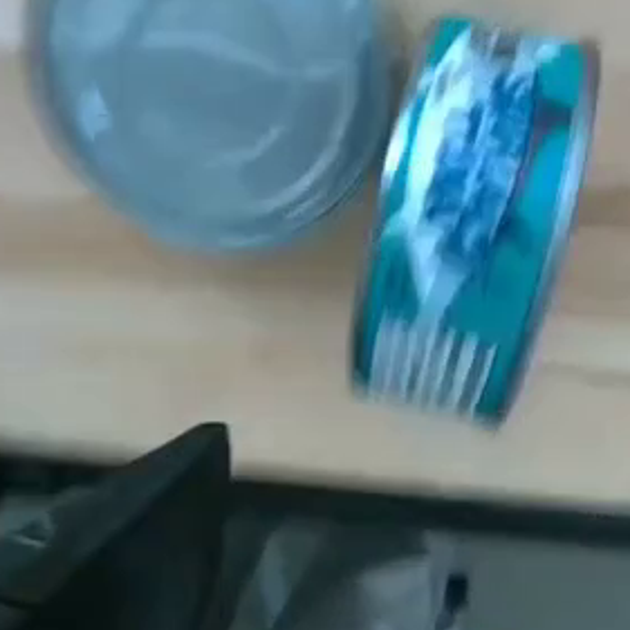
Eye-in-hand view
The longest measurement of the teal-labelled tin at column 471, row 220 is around 2.7 inches.
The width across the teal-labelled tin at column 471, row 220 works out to 1.3 inches.
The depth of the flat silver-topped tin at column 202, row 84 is 6.6 inches.
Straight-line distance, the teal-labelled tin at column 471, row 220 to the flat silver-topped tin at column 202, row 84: 3.3 inches.
